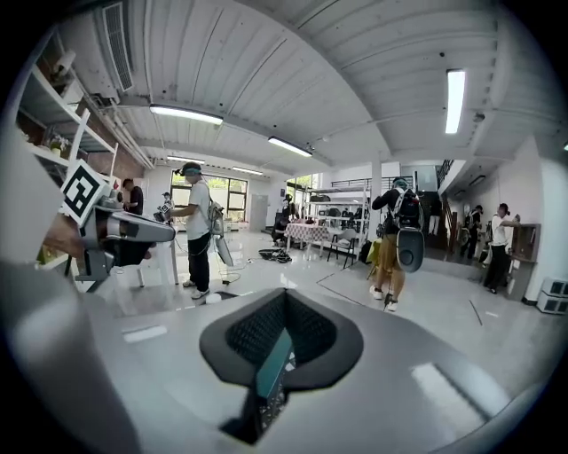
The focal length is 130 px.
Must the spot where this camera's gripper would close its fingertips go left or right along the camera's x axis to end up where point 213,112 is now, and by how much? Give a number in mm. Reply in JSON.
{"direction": "left", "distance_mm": 1283}

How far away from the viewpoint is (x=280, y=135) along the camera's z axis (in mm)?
2705

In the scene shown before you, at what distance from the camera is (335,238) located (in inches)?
118.31

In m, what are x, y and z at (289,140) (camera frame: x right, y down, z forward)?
(0.085, -2.017, 2.929)

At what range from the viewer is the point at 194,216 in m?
1.17

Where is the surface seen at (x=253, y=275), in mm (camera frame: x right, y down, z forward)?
(-524, 824, 2025)

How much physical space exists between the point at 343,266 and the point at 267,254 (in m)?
1.59

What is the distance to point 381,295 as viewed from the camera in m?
1.39

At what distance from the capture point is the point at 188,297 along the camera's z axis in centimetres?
124.9

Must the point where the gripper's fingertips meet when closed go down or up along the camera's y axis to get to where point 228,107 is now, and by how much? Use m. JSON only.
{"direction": "up", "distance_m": 2.068}

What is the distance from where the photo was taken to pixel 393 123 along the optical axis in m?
1.66

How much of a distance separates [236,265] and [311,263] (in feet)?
4.79

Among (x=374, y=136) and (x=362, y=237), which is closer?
(x=374, y=136)

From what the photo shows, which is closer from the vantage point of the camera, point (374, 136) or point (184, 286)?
point (184, 286)

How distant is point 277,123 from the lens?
7.492 ft

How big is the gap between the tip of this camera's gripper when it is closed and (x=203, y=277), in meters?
1.62

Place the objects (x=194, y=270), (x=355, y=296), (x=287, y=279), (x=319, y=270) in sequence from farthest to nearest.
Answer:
1. (x=319, y=270)
2. (x=287, y=279)
3. (x=355, y=296)
4. (x=194, y=270)

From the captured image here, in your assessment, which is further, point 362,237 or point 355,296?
point 362,237

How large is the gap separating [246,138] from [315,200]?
256.1cm

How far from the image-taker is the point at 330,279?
1994mm

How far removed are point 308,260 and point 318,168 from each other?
3216mm

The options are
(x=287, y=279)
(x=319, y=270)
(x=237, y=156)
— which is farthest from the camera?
(x=237, y=156)

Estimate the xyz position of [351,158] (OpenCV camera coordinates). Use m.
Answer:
(1.871, -1.899, 3.424)

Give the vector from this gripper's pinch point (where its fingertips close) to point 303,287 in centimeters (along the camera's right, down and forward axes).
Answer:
(25.5, 84.4, 165.2)

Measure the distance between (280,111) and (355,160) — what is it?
2.52 m

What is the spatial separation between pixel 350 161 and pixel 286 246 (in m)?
3.09

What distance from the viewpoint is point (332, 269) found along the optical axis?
7.883 feet
